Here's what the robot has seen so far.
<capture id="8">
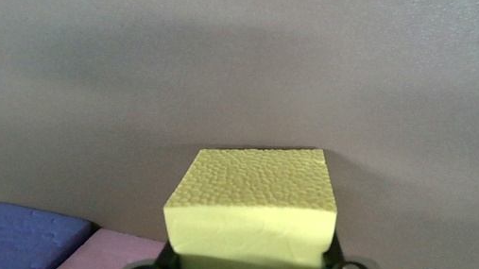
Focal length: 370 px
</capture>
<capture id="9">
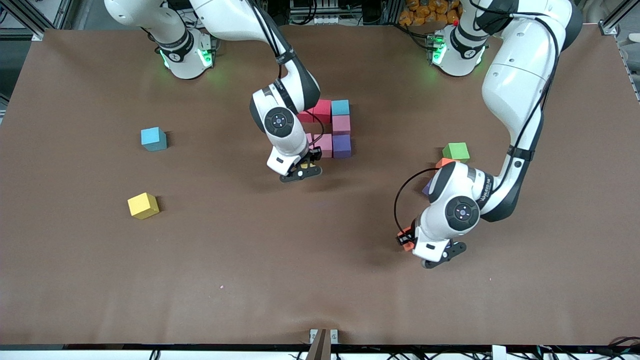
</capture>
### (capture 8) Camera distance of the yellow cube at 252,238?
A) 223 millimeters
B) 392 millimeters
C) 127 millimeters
C

